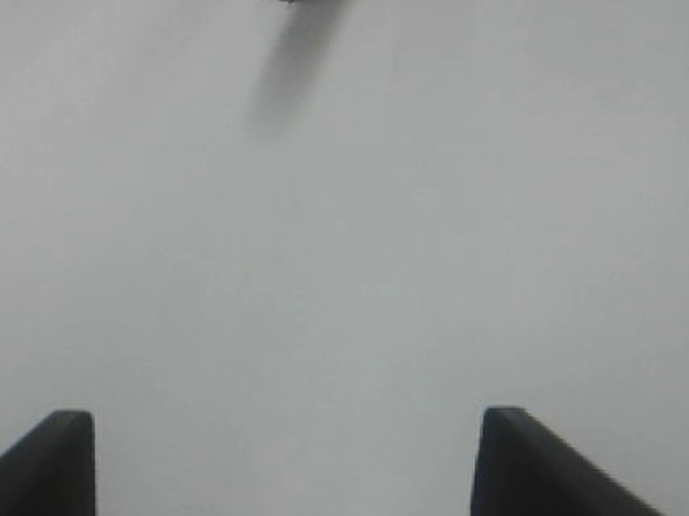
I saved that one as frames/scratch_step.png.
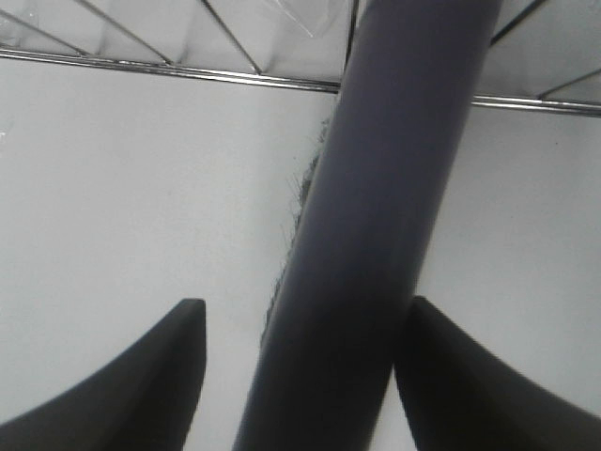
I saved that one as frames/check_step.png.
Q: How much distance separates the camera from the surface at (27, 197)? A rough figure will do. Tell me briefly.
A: Estimated at 23 centimetres.
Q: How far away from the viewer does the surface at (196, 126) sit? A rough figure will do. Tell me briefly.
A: The camera is 21 centimetres from the surface at (196, 126).
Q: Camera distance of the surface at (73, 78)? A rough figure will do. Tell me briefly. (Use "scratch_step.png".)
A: It's roughly 47 centimetres from the lens.
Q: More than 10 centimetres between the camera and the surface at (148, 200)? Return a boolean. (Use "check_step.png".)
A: True
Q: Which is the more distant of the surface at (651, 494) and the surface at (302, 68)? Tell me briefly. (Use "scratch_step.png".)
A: The surface at (302, 68) is the more distant one.
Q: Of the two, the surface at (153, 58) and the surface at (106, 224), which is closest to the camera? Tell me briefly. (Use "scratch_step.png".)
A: The surface at (106, 224) is the nearer one.
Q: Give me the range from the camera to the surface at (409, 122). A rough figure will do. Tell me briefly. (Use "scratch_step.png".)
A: Looks like 46 centimetres.
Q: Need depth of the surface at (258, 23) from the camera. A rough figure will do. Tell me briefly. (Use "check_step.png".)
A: Roughly 21 centimetres from the viewpoint.
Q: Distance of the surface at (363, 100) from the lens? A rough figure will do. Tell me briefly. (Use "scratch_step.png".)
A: Maybe 46 centimetres.
